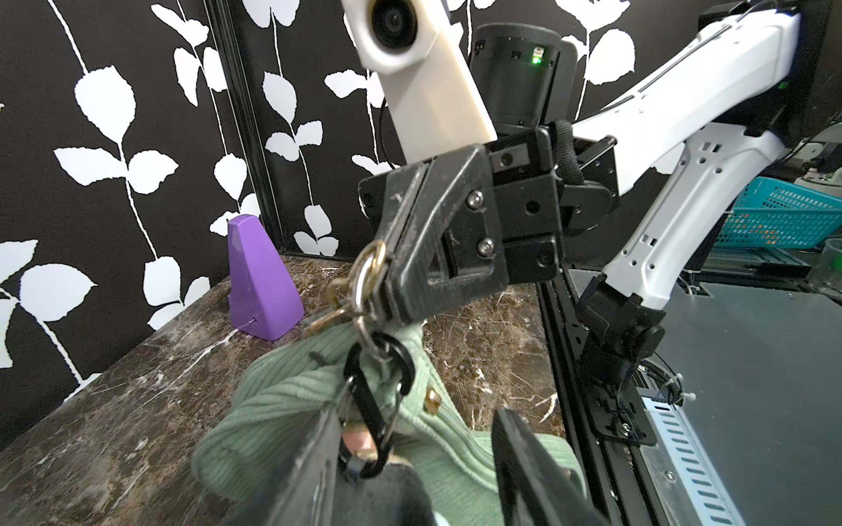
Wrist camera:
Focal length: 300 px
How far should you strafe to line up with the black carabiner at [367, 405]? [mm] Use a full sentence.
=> Compared with the fingertips, the black carabiner at [367, 405] sits off to the side by 14 mm to the left.
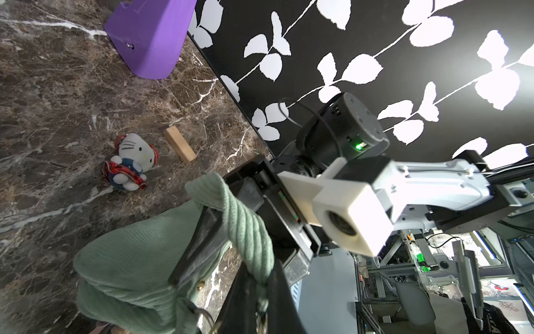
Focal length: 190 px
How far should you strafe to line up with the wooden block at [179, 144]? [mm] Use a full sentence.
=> Compared with the fingertips, the wooden block at [179, 144] sits off to the side by 167 mm to the left.
